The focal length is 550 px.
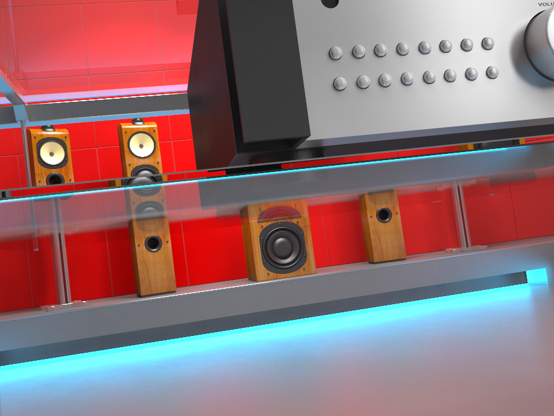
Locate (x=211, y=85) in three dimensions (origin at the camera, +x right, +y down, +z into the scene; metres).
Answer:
(-0.05, -0.09, 0.42)

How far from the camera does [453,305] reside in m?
2.98

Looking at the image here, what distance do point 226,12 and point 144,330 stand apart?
2.91 metres

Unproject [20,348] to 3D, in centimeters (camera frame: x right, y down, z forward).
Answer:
(-138, 75, 291)

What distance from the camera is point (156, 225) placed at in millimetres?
570

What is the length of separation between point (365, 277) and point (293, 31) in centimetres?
290

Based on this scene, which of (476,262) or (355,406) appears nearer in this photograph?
(355,406)

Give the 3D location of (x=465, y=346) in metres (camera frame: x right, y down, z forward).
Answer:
(0.67, 0.49, 1.96)

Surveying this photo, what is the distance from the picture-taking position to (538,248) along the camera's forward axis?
336 centimetres

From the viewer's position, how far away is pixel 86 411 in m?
1.72

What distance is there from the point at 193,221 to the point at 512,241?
402 cm

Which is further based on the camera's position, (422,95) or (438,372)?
(438,372)

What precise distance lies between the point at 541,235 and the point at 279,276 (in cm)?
228

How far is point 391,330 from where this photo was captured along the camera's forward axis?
2485 millimetres

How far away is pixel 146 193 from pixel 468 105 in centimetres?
20

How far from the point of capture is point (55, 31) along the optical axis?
561 mm

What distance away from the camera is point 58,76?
69 cm

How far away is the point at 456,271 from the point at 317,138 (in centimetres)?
312

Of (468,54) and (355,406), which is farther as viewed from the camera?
(355,406)

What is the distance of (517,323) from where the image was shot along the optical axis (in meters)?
2.27

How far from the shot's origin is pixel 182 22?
22.9 inches

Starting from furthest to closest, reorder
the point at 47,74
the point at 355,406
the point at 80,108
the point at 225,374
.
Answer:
the point at 225,374 → the point at 355,406 → the point at 80,108 → the point at 47,74

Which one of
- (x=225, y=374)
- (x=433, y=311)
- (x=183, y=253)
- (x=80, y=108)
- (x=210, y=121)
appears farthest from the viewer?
(x=183, y=253)
